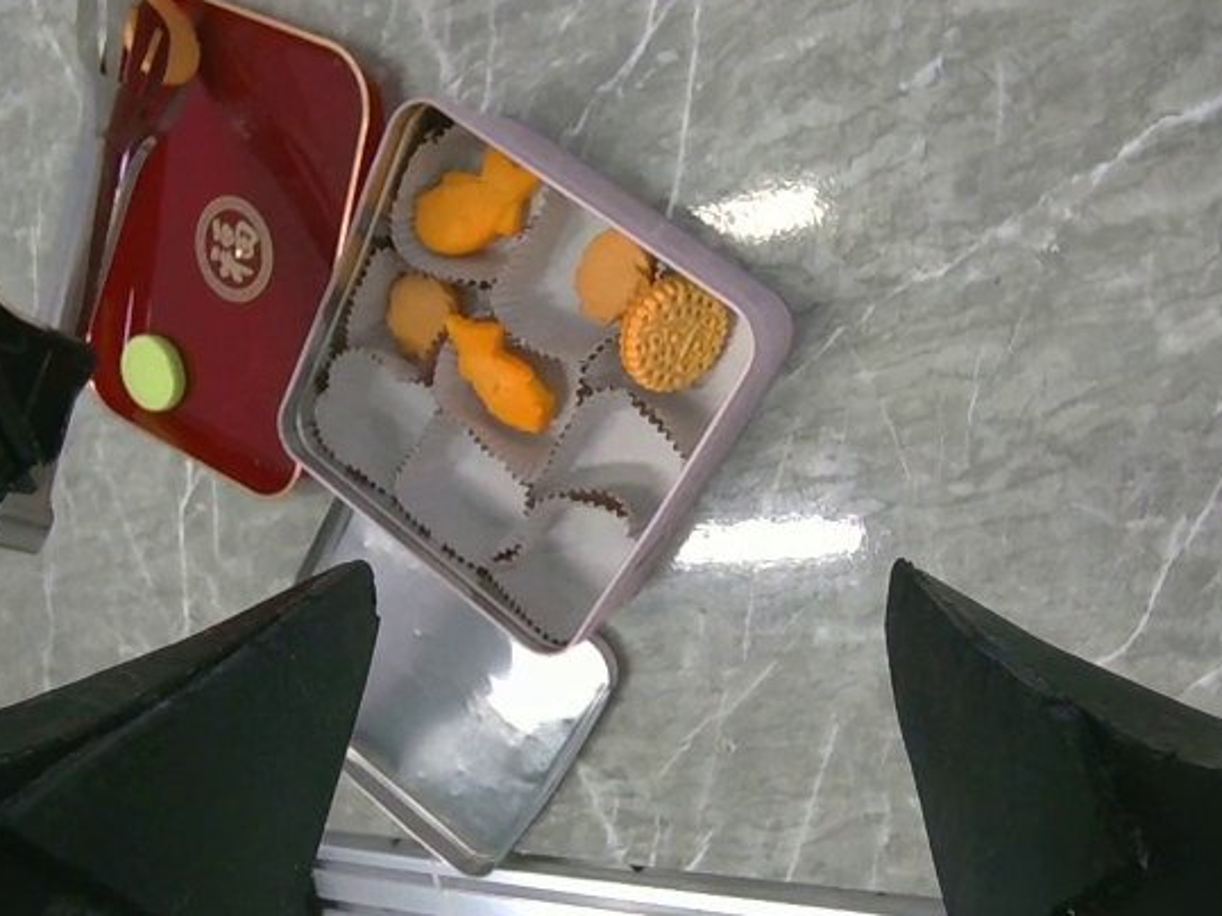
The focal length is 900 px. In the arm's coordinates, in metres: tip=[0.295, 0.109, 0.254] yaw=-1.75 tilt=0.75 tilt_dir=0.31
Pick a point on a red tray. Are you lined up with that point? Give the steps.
Red tray: pixel (259, 164)
Going straight down, the gripper lands at: (887, 394)
Offset right in the image ≈ -0.324 m
Offset up in the image ≈ 0.105 m
Image right, in the arm's axes = (cos(yaw), sin(yaw)) = (cos(-1.75), sin(-1.75)) = (-0.178, -0.984)
Image up, in the arm's axes = (-sin(yaw), cos(yaw)) = (0.984, -0.178)
Move = offset right · image right + offset up · image up = -0.324 · (-0.178, -0.984) + 0.105 · (0.984, -0.178) = (0.161, 0.300) m
Goal = tip + move = (0.295, 0.109) + (0.161, 0.300) = (0.456, 0.409) m
Length of the move = √(0.161² + 0.300²) = 0.340 m
Lined up (within 0.02 m)? 0.340 ≥ 0.02, so no
